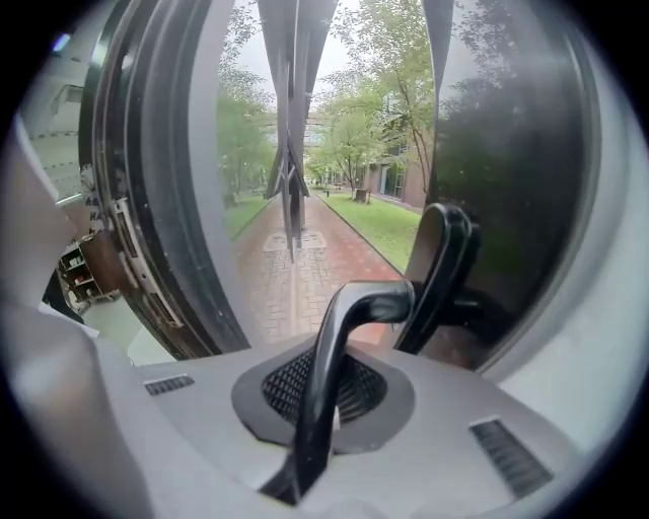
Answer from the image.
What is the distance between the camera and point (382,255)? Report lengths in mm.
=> The depth is 2568mm.
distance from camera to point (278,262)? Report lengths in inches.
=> It's about 90.7in away.
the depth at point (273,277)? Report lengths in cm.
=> Around 196.0cm.
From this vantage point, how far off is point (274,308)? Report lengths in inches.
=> Its depth is about 58.8in.
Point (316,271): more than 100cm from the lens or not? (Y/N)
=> Y.
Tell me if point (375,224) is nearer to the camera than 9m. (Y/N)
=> Y.
